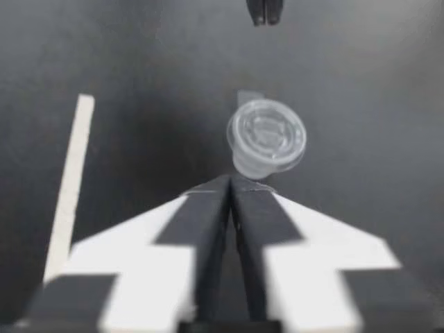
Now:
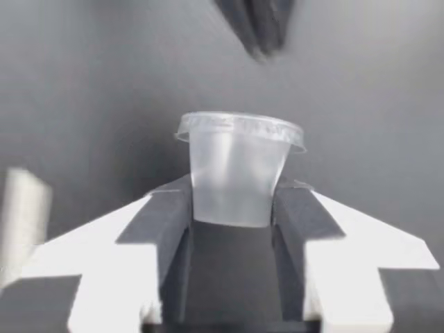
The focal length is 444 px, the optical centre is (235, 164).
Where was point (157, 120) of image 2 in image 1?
[183, 64]
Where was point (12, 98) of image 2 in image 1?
[73, 36]
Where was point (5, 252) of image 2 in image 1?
[71, 145]
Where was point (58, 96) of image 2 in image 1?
[108, 37]
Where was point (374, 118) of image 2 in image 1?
[350, 80]
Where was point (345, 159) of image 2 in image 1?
[324, 108]
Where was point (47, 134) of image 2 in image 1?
[100, 66]
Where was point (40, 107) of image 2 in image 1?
[95, 45]
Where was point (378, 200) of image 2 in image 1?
[346, 139]
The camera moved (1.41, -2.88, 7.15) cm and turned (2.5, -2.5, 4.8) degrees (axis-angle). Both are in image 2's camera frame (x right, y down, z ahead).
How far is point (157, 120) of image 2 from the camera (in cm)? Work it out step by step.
Match in image 1: (183, 64)
Lens distortion: small
Without the rotation = (183, 64) rotated by (-2.5, 2.5, -4.8) degrees = (196, 88)
Disparity in x = 196 - 157 = 39 px
Pixels from centre = 196 - 235 = -39 px
Depth = (focal length × move right - pixels from centre × move ahead) / disparity = (444 × 1.41 - (-39) × 7.15) / 39 = (626.04 - (-278.85)) / 39 = 904.89 / 39 = 23.2 cm
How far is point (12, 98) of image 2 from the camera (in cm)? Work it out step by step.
Match in image 1: (73, 36)
Lens distortion: small
Without the rotation = (73, 36) rotated by (-2.5, 2.5, -4.8) degrees = (87, 71)
Disparity in x = 87 - 12 = 75 px
Pixels from centre = 87 - 235 = -148 px
Depth = (focal length × move right - pixels from centre × move ahead) / disparity = (444 × 1.41 - (-148) × 7.15) / 75 = (626.04 - (-1058.2)) / 75 = 1684.24 / 75 = 22.5 cm
